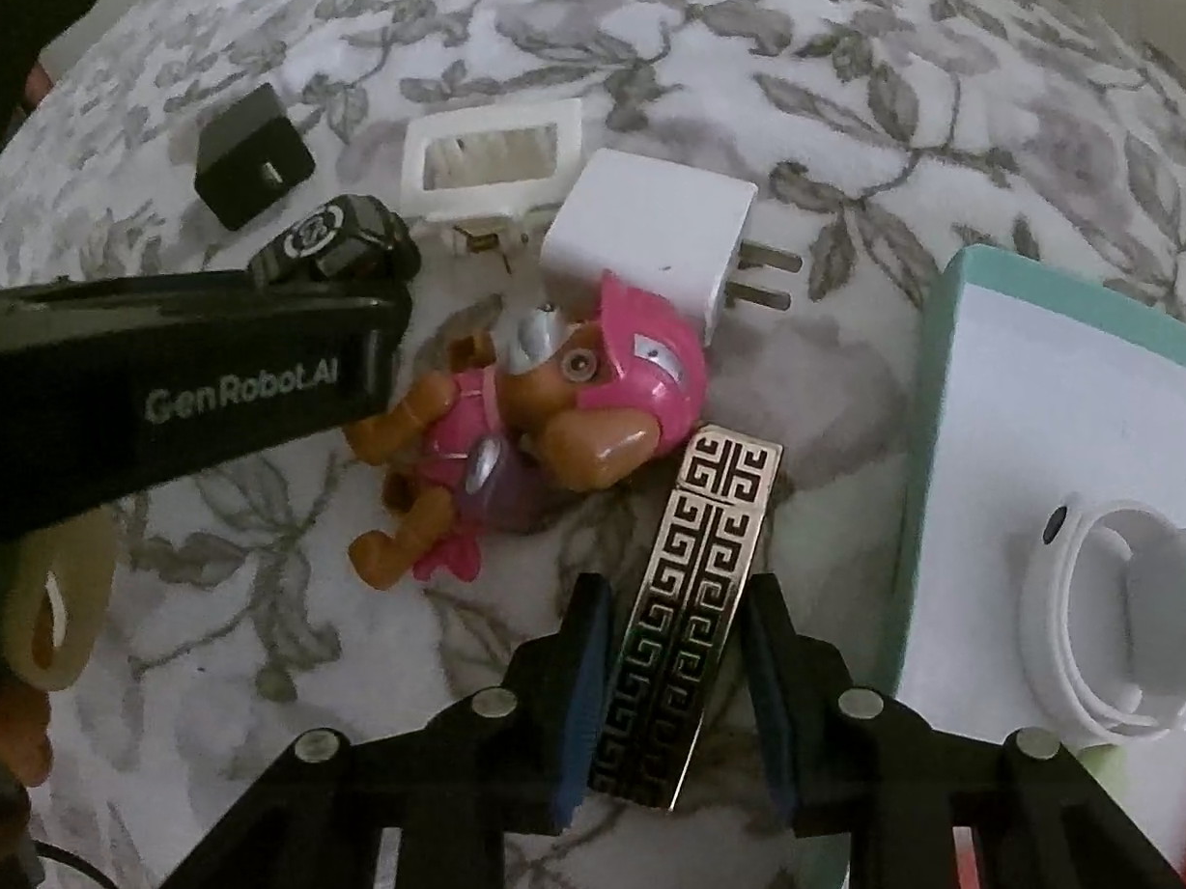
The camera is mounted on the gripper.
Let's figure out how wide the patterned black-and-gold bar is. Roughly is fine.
2cm
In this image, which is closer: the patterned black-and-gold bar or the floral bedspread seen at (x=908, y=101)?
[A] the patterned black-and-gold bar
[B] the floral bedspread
[A]
